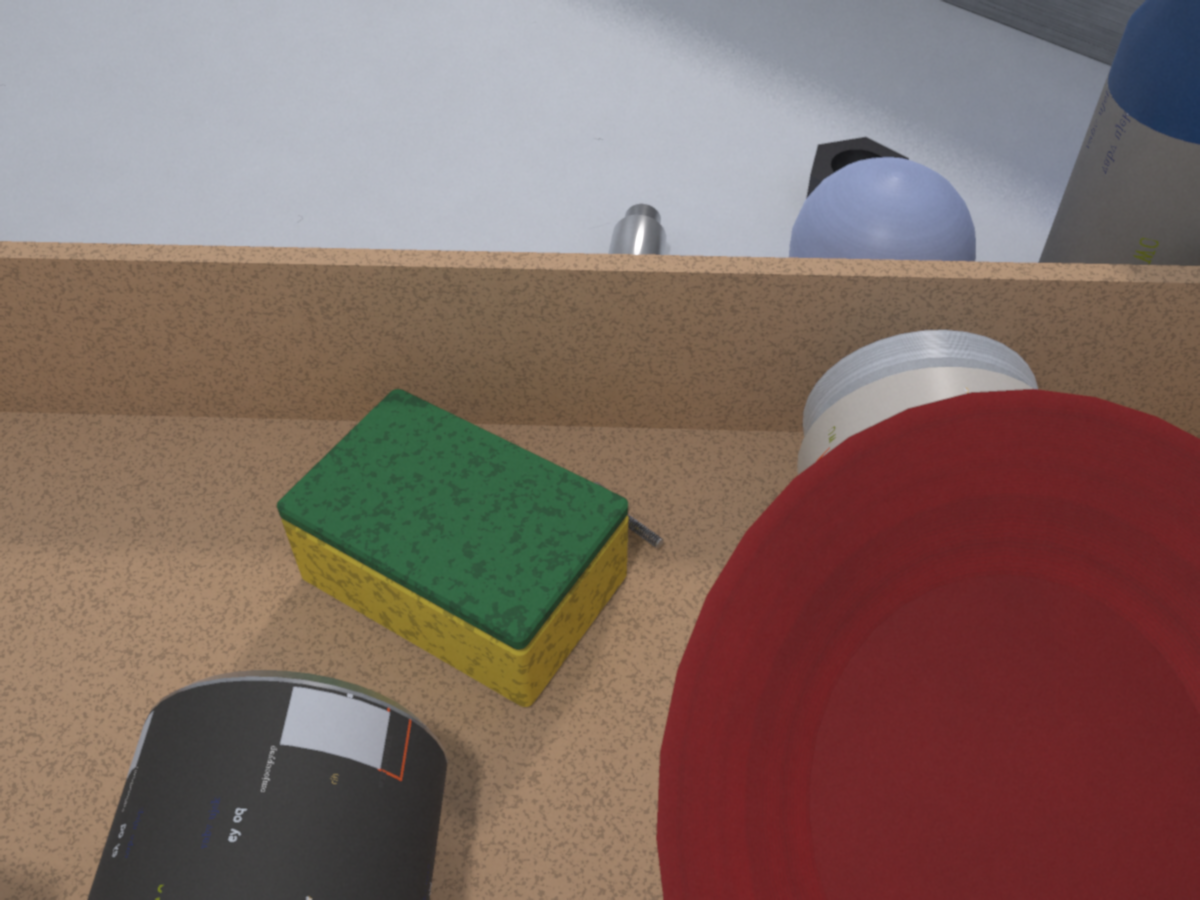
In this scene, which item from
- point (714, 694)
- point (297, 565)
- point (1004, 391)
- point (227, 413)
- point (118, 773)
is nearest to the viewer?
point (714, 694)

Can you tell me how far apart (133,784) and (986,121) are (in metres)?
0.458

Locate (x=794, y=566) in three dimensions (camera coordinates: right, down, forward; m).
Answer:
(0.041, 0.024, 0.237)

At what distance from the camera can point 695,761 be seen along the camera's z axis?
22.1 cm

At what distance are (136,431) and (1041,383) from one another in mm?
312

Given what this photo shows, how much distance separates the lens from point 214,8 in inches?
23.70

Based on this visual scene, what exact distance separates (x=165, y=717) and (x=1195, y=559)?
24.0 centimetres

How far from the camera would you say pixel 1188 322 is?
35.6 centimetres

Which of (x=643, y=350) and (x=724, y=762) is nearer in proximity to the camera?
(x=724, y=762)

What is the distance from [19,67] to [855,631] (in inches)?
20.48

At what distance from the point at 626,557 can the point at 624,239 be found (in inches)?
5.79

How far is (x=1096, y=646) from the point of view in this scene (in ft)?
0.866

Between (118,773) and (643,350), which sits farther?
(643,350)

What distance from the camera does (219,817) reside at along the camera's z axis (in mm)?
234

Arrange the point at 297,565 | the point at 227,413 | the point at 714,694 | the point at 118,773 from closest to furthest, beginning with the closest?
1. the point at 714,694
2. the point at 118,773
3. the point at 297,565
4. the point at 227,413

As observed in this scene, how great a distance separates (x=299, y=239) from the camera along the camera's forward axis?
47.7 cm

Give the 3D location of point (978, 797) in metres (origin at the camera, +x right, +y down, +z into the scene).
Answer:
(0.083, 0.076, 0.250)

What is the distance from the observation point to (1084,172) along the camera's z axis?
376mm

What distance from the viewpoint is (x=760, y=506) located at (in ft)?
1.247

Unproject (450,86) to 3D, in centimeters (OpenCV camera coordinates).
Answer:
(-7.3, -17.6, 55.2)

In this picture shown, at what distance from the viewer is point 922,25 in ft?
1.929

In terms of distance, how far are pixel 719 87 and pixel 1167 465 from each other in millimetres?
349

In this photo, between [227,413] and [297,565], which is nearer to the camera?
[297,565]
